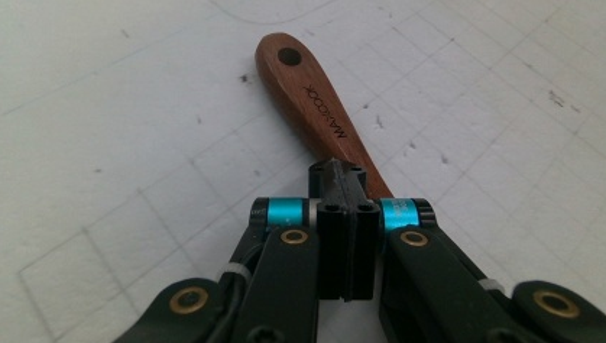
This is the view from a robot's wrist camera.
The range from the camera to the wooden spoon at (316, 107) is 10.1 cm.
The direct distance between point (365, 278) and the wooden spoon at (316, 107) works out to 5.4 cm.
For point (365, 278) versus point (122, 207), closer to the camera is point (365, 278).
Relative to the camera, point (18, 190) sits at a depth of 10.3 cm.
Comparing how far point (301, 148) and point (592, 74) are from the camera, the farther is point (592, 74).
The camera's distance to point (181, 258) comes out to 10.0 cm.
